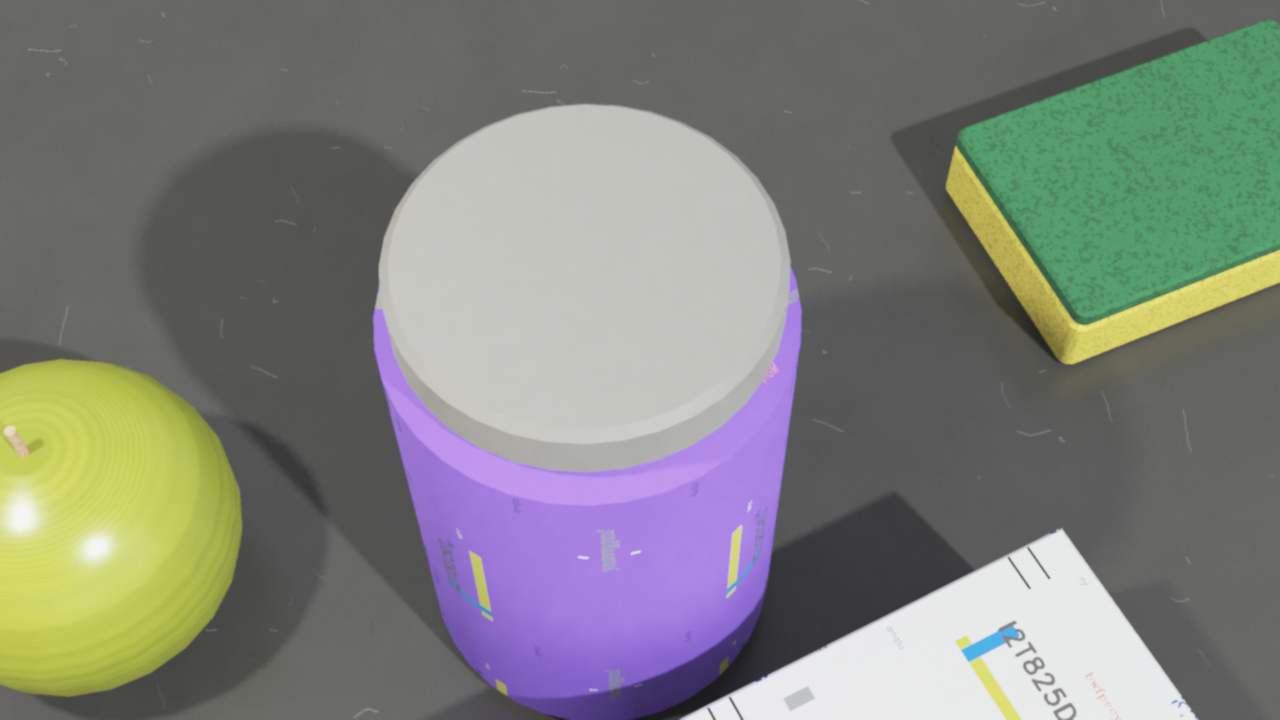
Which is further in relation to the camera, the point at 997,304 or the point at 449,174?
the point at 997,304

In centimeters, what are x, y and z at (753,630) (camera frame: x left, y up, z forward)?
(-2.9, -7.0, 45.1)

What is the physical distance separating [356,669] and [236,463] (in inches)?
2.79

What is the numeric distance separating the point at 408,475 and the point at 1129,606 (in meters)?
0.198

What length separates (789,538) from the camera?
0.465 metres

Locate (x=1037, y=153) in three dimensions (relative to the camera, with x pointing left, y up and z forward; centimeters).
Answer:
(-11.3, 5.9, 49.8)

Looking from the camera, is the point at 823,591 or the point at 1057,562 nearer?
the point at 1057,562

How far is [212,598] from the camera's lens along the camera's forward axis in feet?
1.375

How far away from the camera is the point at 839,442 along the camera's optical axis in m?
0.480

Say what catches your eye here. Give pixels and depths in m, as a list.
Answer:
- jar [591,401]: 0.320 m

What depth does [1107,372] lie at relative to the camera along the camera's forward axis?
49.2cm

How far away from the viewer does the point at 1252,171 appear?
494mm

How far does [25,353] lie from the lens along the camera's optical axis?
49.7 centimetres

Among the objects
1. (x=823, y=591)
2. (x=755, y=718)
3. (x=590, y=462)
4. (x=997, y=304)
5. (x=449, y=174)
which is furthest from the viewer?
(x=997, y=304)

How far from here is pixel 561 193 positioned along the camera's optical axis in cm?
34.4

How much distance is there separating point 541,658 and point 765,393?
3.91 inches

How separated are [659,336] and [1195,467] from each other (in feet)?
0.697

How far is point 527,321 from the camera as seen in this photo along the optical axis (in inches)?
12.94
